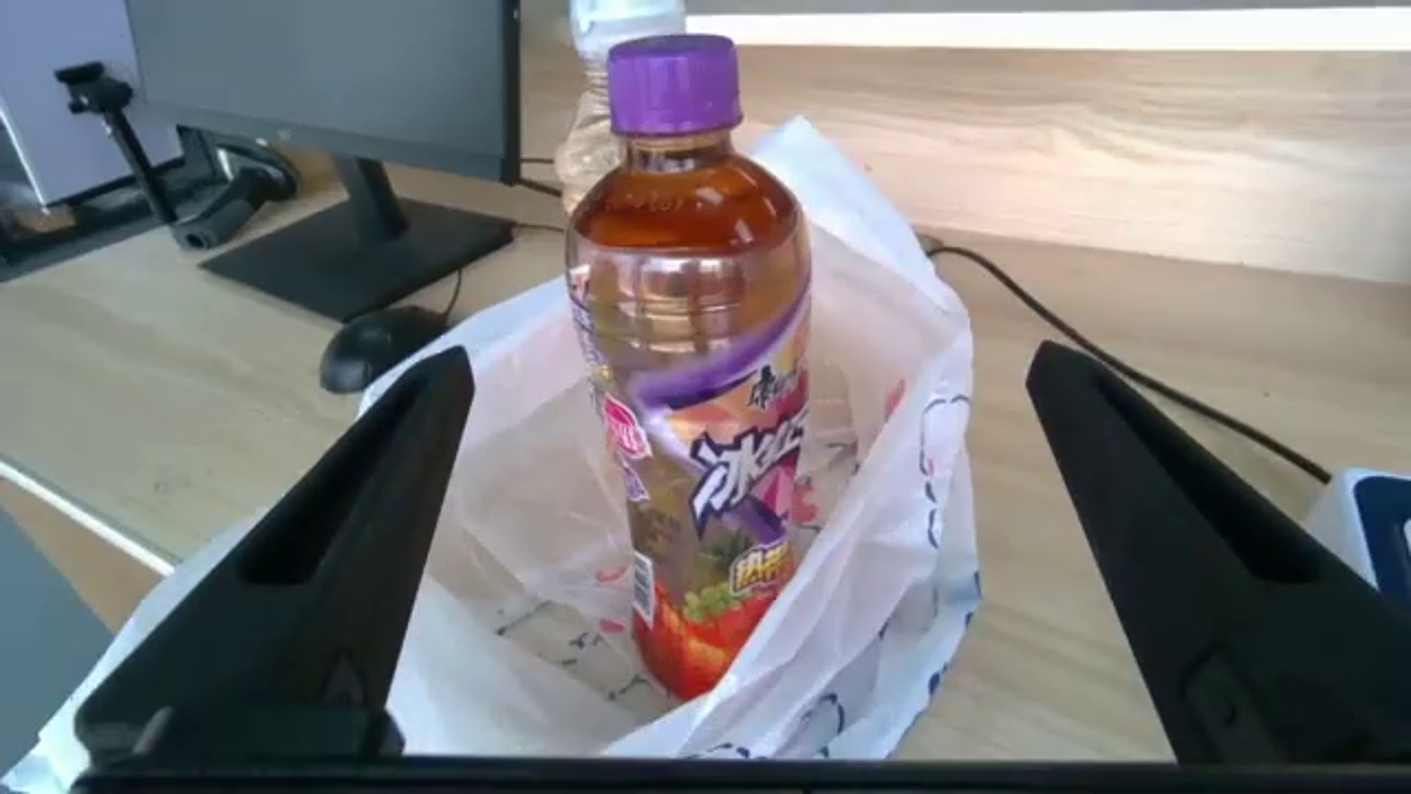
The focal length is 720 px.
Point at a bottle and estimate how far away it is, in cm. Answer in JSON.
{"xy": [688, 232], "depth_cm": 15.2}
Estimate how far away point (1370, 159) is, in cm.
42.4
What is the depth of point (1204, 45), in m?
0.355
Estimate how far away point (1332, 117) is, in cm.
42.0
